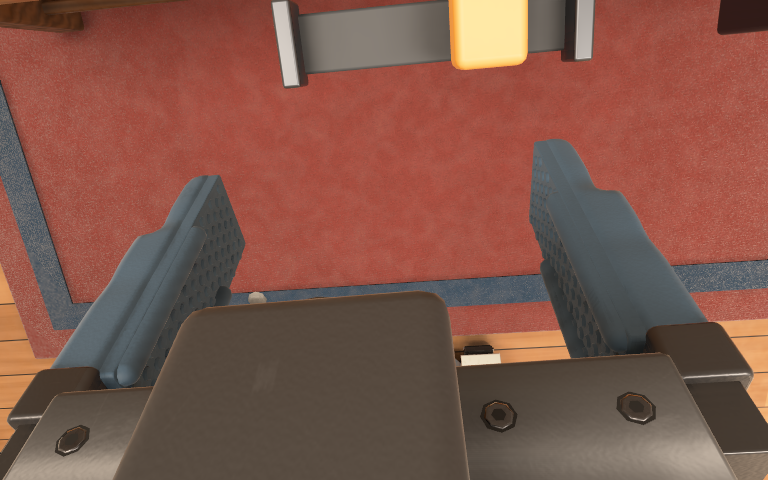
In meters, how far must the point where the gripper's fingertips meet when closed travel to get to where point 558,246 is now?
0.057

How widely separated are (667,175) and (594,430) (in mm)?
1356

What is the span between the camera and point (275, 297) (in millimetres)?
1379

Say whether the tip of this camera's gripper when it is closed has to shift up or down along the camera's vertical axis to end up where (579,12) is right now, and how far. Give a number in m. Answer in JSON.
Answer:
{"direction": "up", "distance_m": 0.167}

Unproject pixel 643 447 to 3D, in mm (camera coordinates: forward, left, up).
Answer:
(61, -32, -25)

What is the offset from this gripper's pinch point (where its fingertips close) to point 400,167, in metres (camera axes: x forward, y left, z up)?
(1.092, -0.043, 0.168)

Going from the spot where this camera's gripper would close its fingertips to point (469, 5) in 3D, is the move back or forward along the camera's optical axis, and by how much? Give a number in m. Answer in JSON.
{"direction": "forward", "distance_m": 0.201}

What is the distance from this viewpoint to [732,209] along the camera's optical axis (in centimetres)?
124.7

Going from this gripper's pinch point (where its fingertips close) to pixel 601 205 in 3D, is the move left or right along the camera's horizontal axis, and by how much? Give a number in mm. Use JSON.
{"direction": "right", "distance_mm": 52}

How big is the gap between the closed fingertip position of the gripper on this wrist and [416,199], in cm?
112.4

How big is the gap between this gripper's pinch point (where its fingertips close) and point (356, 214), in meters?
1.141

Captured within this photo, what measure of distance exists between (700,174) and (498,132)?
51.0cm

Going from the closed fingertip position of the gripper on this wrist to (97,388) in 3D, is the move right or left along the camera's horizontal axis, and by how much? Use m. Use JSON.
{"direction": "left", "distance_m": 0.052}

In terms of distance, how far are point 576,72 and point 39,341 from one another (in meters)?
1.652

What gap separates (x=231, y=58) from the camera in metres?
1.181

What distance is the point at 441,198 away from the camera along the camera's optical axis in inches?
50.04

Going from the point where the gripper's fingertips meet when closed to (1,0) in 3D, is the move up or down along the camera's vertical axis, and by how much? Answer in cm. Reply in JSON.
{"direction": "up", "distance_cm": 21.0}

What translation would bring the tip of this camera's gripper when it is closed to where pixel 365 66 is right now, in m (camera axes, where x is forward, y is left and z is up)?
(0.285, 0.015, 0.141)

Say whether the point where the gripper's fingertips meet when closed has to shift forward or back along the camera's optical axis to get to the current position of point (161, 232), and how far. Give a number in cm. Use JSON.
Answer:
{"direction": "back", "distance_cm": 2.8}

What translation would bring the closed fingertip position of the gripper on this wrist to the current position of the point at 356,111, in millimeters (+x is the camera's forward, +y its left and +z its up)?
(1051, 65, 299)
